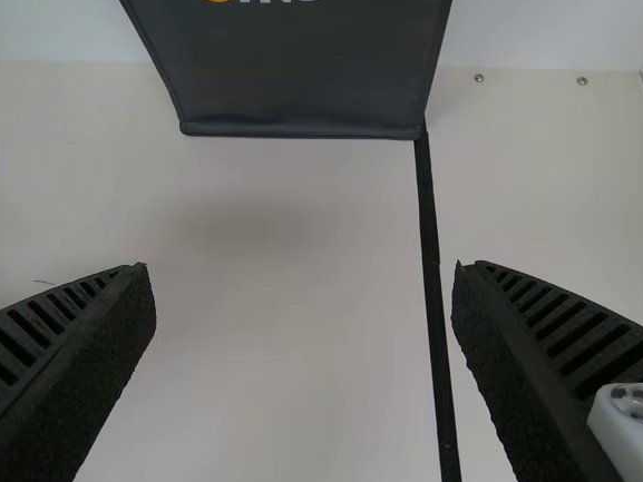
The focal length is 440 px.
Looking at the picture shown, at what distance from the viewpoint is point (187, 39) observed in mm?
418

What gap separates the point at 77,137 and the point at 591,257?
2.025ft

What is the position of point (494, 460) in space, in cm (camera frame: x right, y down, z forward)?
(15.5, 19.7, 38.2)

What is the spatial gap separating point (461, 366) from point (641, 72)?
1.601ft

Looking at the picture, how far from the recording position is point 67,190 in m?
0.511

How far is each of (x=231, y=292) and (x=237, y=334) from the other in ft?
0.149

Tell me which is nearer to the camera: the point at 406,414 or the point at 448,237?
the point at 406,414

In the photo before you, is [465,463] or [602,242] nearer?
[465,463]

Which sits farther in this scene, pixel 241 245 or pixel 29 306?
pixel 241 245

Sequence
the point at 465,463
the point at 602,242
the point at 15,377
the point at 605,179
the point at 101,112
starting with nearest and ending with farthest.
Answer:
the point at 15,377
the point at 465,463
the point at 602,242
the point at 605,179
the point at 101,112

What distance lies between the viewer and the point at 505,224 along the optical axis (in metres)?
0.485

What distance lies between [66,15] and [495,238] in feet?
1.889

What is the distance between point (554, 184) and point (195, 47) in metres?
0.422

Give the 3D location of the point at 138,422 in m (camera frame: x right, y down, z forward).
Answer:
(-0.167, 0.167, 0.402)

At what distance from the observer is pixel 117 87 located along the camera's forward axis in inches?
22.81

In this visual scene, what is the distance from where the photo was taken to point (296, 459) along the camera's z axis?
386mm

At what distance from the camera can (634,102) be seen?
559 mm

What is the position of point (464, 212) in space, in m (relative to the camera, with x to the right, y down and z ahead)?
(0.162, -0.033, 0.492)

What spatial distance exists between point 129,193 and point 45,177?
0.107m

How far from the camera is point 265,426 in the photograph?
39.8 cm

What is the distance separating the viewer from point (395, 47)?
0.425 meters

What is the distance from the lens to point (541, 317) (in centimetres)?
8.9

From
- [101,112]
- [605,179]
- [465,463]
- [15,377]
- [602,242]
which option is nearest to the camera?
[15,377]
